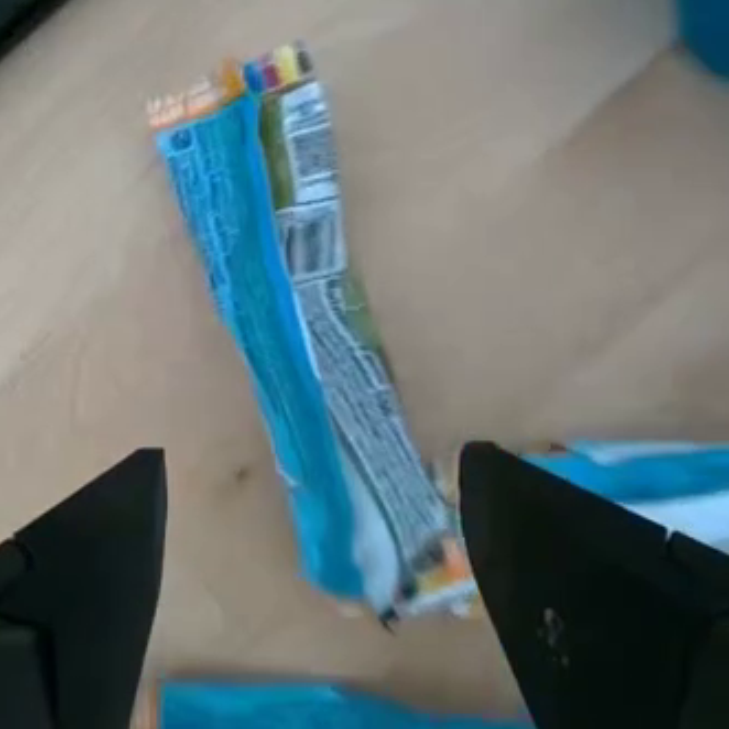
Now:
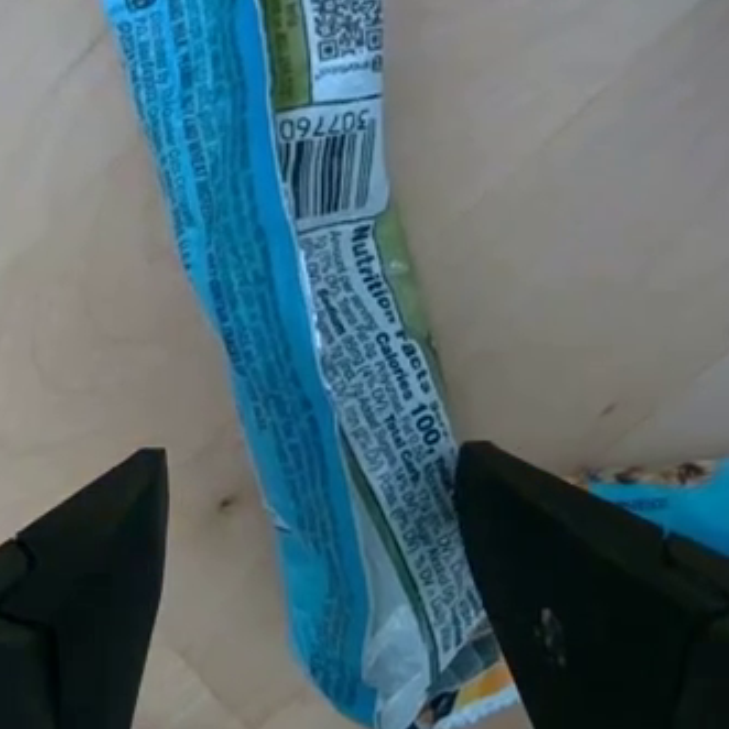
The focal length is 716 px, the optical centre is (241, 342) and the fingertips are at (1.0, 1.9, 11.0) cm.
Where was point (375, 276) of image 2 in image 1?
[342, 312]
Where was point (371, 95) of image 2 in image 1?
[332, 197]
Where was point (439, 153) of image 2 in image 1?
[381, 234]
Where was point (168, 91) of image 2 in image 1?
[202, 199]
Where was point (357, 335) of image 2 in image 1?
[334, 349]
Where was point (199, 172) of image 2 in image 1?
[225, 250]
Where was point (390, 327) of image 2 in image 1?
[355, 343]
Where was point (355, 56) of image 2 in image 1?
[320, 174]
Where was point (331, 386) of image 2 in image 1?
[321, 379]
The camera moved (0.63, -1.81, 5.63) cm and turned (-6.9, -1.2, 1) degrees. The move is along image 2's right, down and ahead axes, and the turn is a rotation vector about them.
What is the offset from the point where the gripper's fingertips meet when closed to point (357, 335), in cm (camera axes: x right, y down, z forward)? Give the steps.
In image 1: (334, 349)
Lens distortion: small
Corrected for the turn = (334, 349) rotated by (6.9, 1.2, -1) degrees = (349, 261)
Shift in y = 261 - 335 = -74 px
Pixels from centre = 261 - 342 = -81 px
Depth = (focal length * move down - pixels from centre * move ahead) / shift = (716 * (-1.81) - (-81) * 5.63) / (-74) = (-1295.96 - (-456.03)) / (-74) = -839.93 / (-74) = 11.4 cm
Right of the camera = (x - centre x) * depth / focal length = (357 - 241) * 11.4 / 716 = 1.8 cm
Down from the camera = (y - centre y) * depth / focal length = (335 - 342) * 11.4 / 716 = -0.1 cm
Offset = (right, down, depth) - fingertips = (1.8, -0.1, 11.4) - (1.0, 1.9, 11.0) = (0.8, -2.0, 0.4) cm
If I closed now, would that point be between the fingertips? maybe
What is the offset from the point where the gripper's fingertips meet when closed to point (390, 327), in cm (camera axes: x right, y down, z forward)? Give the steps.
In image 1: (355, 343)
Lens distortion: small
Corrected for the turn = (355, 343) rotated by (6.9, 1.2, -1) degrees = (371, 254)
Shift in y = 254 - 327 = -73 px
Pixels from centre = 254 - 342 = -88 px
Depth = (focal length * move down - pixels from centre * move ahead) / shift = (716 * (-1.81) - (-88) * 5.63) / (-73) = (-1295.96 - (-495.44)) / (-73) = -800.52 / (-73) = 11.0 cm
Right of the camera = (x - centre x) * depth / focal length = (390 - 241) * 11.0 / 716 = 2.3 cm
Down from the camera = (y - centre y) * depth / focal length = (327 - 342) * 11.0 / 716 = -0.2 cm
Offset = (right, down, depth) - fingertips = (2.3, -0.2, 11.0) - (1.0, 1.9, 11.0) = (1.3, -2.1, 0.0) cm
If I closed now, would that point be between the fingertips? no
